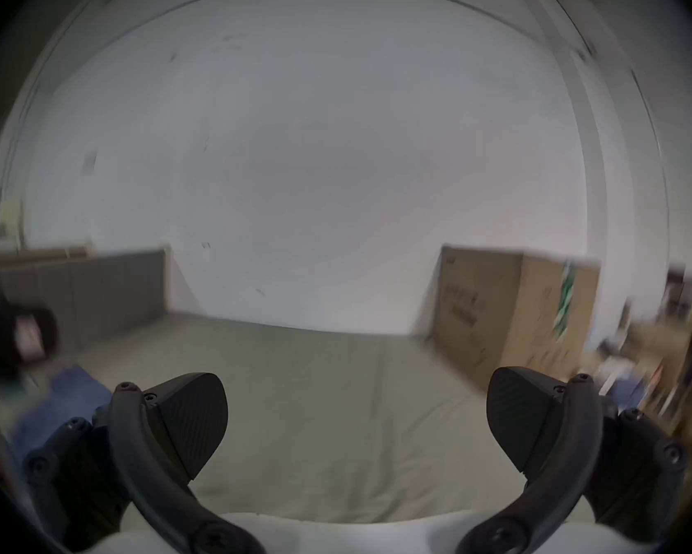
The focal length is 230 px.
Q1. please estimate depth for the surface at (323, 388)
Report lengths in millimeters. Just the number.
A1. 676

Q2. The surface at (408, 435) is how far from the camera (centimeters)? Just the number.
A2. 49.4

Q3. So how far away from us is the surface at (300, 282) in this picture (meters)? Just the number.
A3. 1.155

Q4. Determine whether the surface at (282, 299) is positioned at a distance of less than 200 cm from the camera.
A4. Yes

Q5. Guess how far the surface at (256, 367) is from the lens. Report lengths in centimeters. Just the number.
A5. 73.6

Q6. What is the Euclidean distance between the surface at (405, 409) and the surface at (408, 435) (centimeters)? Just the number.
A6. 10.6

